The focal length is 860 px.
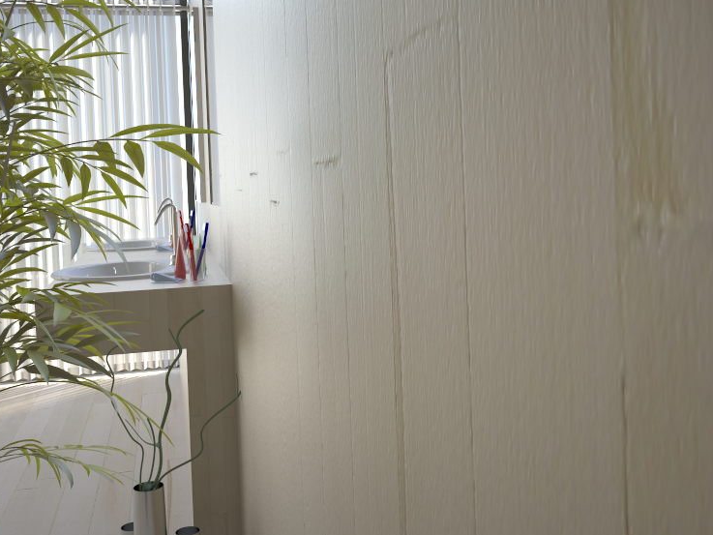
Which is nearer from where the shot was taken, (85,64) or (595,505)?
(595,505)

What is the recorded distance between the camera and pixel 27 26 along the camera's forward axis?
4.61 metres

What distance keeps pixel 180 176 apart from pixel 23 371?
4.46 ft

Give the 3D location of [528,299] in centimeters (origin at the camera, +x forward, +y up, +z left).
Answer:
(43, -2, -9)

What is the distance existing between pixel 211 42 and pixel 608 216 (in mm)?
2814

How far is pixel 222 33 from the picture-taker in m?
2.37

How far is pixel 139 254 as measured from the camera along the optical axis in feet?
12.0

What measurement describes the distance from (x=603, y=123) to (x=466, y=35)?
17 cm

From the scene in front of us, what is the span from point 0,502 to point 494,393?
297 centimetres

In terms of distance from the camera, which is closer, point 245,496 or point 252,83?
point 252,83

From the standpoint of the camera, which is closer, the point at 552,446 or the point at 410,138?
the point at 552,446

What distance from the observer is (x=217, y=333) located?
251 cm

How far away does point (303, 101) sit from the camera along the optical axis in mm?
1084

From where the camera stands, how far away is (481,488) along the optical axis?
0.52 m

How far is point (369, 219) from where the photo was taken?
0.77 m

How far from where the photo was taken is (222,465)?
255cm

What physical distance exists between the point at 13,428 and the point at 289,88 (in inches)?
129

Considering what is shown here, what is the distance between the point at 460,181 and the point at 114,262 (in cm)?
285

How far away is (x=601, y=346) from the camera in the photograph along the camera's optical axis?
36cm

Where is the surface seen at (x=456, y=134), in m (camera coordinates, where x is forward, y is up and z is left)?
(0.52, 0.08, -0.06)

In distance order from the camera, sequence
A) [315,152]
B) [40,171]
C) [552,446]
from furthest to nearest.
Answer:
[40,171], [315,152], [552,446]

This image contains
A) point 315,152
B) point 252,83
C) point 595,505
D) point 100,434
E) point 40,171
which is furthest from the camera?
point 100,434

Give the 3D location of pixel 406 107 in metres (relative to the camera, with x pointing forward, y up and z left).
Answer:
(0.63, 0.12, -0.04)
